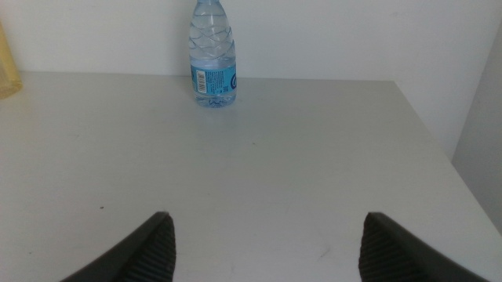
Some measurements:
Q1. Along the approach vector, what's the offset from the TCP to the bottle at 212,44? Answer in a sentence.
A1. Along the tool axis, the bottle at 212,44 sits beyond the tool tip by 40.2 centimetres.

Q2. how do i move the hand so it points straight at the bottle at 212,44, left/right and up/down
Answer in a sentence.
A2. Depth aside, aligning with the bottle at 212,44 needs a move of 6.0 centimetres to the left and 3.1 centimetres up.

